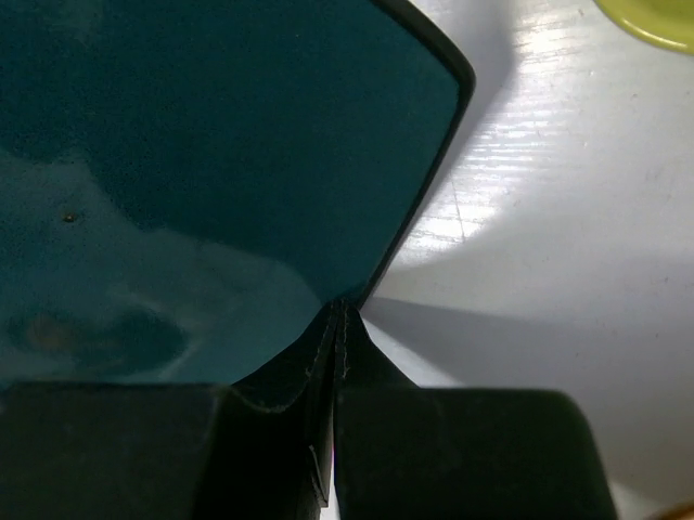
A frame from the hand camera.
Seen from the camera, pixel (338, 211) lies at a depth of 124 mm.
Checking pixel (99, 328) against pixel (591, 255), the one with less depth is pixel (591, 255).
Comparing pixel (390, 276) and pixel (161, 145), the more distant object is pixel (390, 276).
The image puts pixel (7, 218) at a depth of 114 mm.
